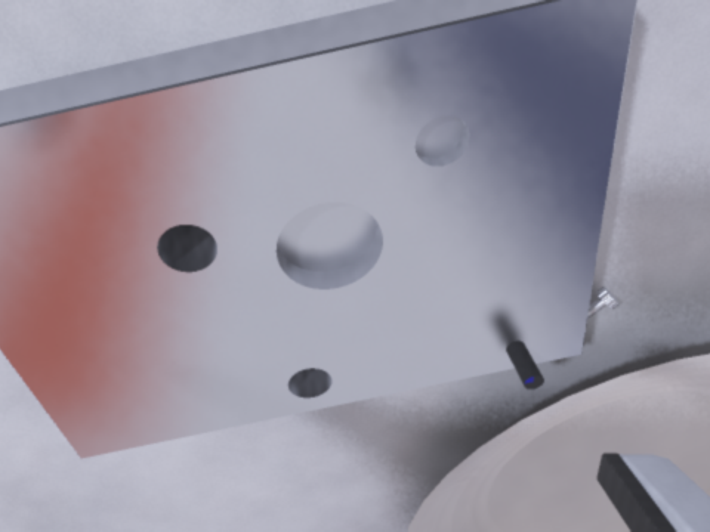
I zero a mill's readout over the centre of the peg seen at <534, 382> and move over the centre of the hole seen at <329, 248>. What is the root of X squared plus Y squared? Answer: 6.7 cm
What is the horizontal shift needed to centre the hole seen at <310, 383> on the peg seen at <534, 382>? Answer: 5.9 cm
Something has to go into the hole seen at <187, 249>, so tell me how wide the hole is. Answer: 1.4 cm
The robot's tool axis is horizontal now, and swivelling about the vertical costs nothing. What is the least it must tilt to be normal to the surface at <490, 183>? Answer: 90 deg
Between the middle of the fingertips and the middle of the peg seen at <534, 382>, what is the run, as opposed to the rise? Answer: 9.1 cm
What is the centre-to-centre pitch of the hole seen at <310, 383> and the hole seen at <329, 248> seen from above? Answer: 4.7 cm
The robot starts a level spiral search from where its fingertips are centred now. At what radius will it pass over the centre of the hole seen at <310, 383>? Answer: 5.9 cm
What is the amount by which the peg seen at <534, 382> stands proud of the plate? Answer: 1.3 cm
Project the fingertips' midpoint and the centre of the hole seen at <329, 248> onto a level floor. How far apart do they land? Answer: 2.4 cm
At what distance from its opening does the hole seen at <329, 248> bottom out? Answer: 0.7 cm
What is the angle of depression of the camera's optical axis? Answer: 51 deg
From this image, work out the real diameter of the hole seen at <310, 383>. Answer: 1.3 cm
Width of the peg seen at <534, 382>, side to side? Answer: 0.6 cm
